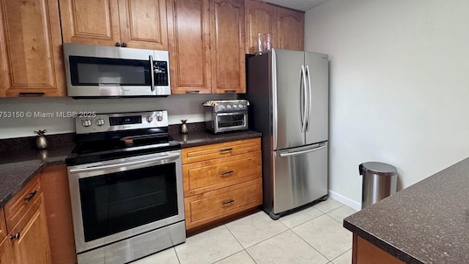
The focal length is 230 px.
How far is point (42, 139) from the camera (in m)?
1.854
